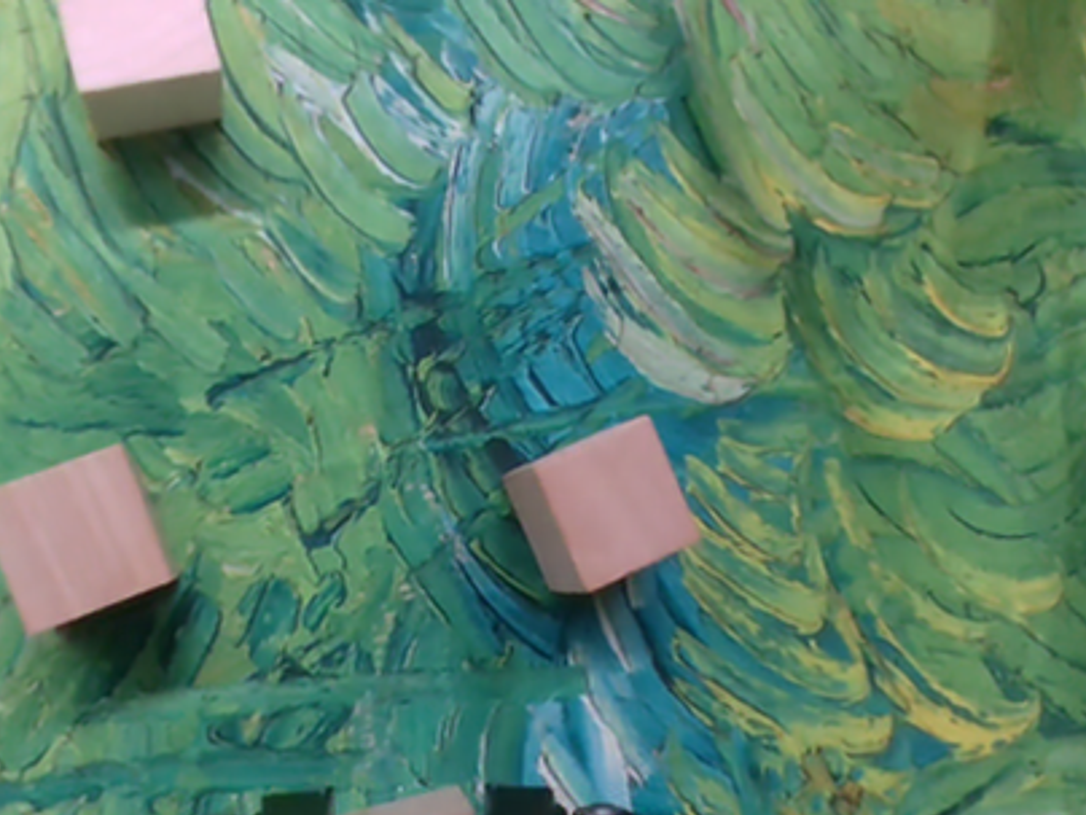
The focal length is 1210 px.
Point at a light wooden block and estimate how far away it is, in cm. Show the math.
Pixel: (143, 52)
Edge pixels: (72, 72), (215, 48)
Apparent size = √((215 - 72)² + (72 - 48)²) = 145 px
Actual size ≈ 3.0 cm
Distance from the camera = focal length × actual size / apparent size = 1210 × 3.0 / 145 = 25.0 cm
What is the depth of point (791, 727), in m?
0.29
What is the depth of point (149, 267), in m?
0.28
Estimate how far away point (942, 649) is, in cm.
30.3
